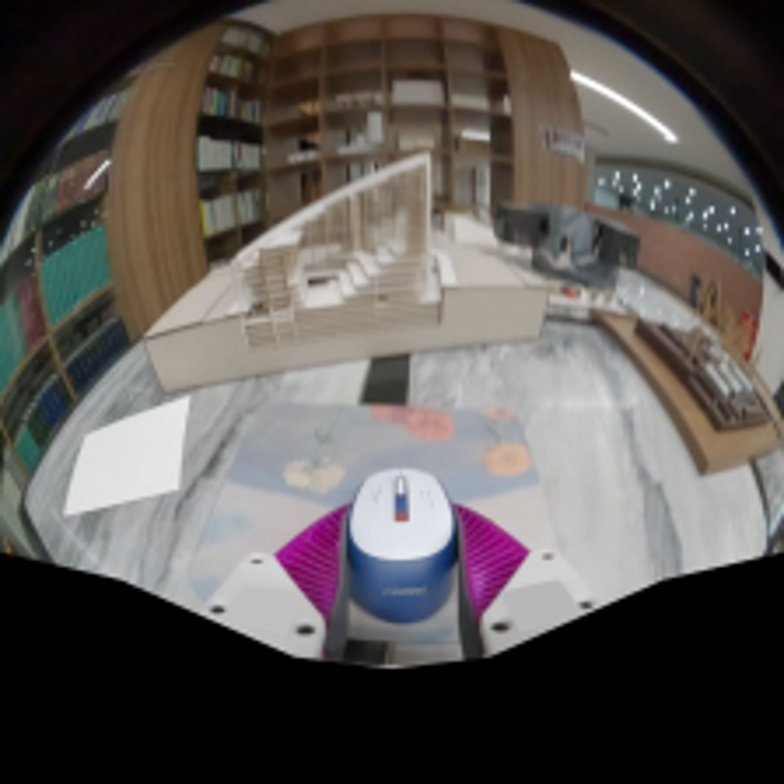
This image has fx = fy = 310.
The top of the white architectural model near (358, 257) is 22.4 cm above the table.
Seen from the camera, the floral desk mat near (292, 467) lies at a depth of 24.1 cm.
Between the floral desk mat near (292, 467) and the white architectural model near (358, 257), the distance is 28.0 cm.
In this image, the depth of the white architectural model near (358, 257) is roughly 37.8 cm.
